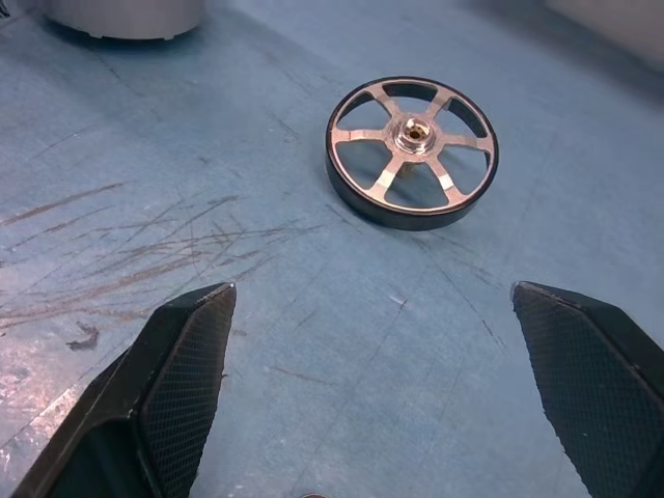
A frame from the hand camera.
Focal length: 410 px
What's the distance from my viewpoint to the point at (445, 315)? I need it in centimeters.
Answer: 17.3 cm.
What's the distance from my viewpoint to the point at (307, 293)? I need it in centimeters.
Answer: 16.2 cm.
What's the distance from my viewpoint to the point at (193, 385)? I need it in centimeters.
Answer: 7.7 cm.
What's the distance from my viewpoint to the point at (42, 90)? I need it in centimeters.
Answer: 18.9 cm.
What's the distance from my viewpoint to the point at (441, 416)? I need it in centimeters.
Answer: 14.6 cm.
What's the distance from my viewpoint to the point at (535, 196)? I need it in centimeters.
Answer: 24.0 cm.
